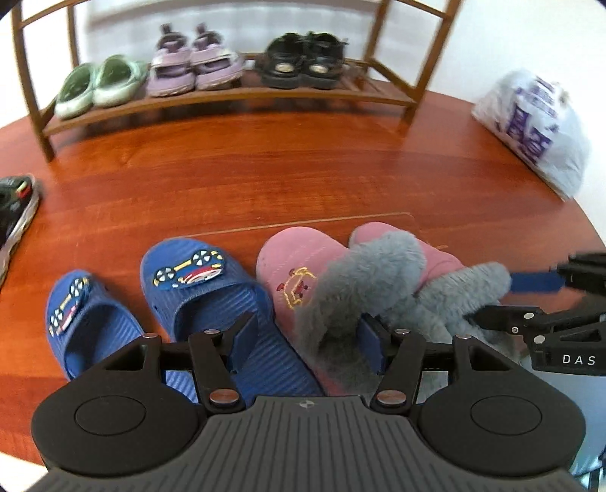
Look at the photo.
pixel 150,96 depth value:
33.5 cm
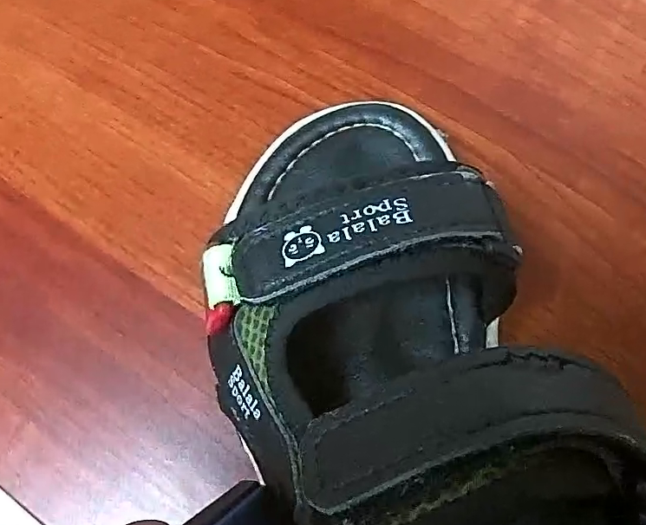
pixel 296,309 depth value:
14.3 cm
